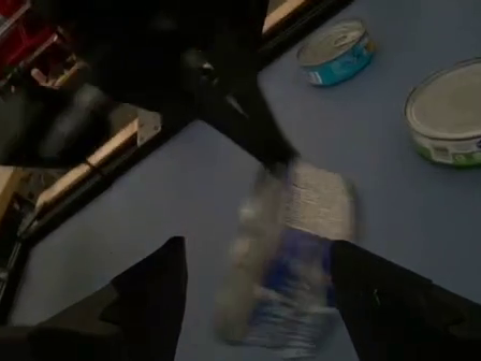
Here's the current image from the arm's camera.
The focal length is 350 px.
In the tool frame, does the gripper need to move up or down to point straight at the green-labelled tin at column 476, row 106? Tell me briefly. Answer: You'd move up.
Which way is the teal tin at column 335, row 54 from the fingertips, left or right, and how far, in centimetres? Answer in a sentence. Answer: The left/right displacement of the teal tin at column 335, row 54 relative to the tool tip is 10 centimetres to the right.
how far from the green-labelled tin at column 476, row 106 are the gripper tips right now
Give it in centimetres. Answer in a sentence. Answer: Distance from the claw tips to the green-labelled tin at column 476, row 106 is estimated at 22 centimetres.
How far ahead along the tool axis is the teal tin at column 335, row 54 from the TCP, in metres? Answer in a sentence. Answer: Looking down the gripper's axis, the fingertips are behind the teal tin at column 335, row 54 by 0.32 metres.
